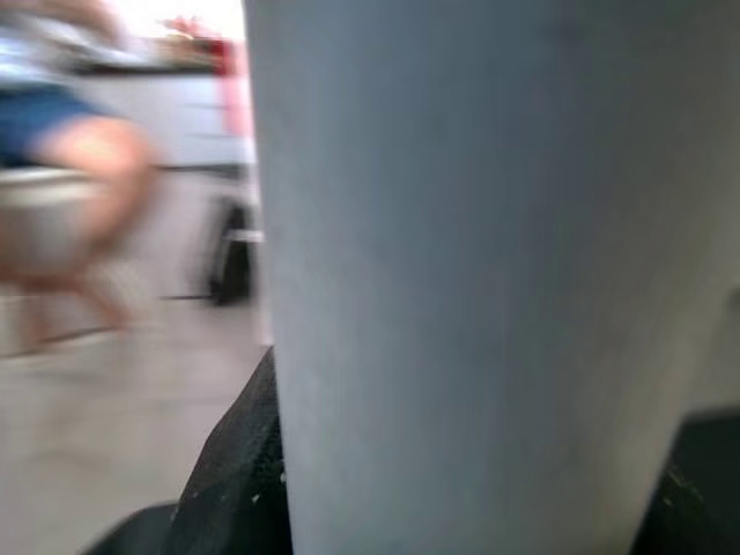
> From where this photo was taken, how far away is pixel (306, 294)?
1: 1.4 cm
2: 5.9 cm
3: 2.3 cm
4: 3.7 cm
2
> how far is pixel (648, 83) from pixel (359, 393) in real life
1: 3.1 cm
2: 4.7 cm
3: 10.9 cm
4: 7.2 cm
2
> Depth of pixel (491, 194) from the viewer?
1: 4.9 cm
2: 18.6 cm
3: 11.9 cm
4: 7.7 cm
1
